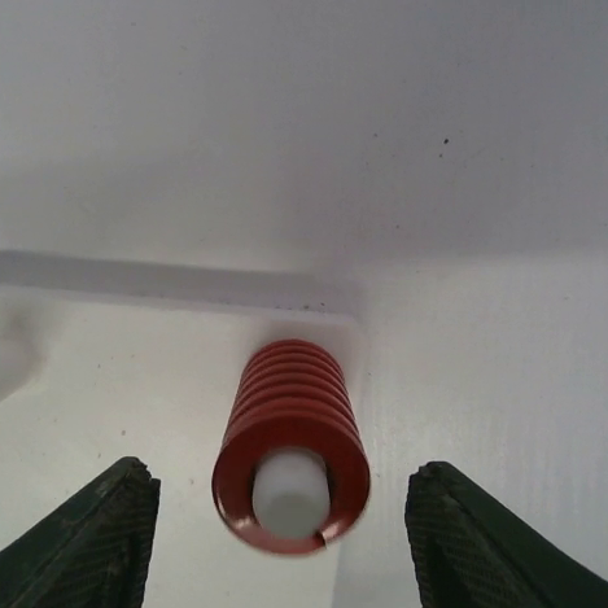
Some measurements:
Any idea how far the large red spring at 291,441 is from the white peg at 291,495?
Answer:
0.4 inches
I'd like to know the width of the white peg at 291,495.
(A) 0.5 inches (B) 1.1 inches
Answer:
A
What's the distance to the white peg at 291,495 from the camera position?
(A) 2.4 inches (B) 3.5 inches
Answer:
B
